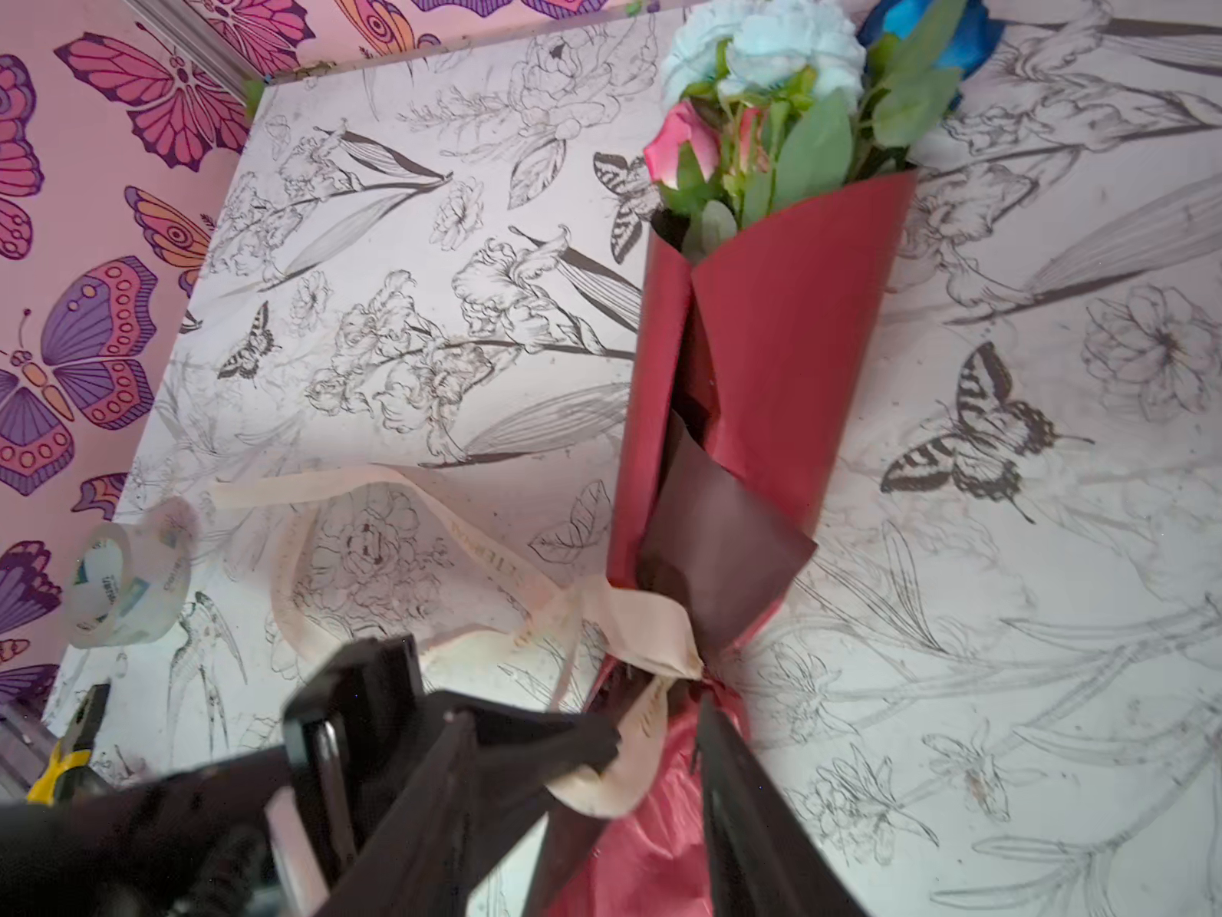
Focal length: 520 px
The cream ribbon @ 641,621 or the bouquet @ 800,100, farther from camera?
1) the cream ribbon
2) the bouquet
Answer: 2) the bouquet
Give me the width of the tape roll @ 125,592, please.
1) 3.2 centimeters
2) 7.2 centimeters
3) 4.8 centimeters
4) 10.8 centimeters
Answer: 4) 10.8 centimeters
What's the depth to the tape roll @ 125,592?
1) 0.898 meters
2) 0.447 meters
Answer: 2) 0.447 meters
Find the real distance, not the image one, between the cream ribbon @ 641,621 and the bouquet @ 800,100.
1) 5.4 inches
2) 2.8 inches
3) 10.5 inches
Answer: 3) 10.5 inches
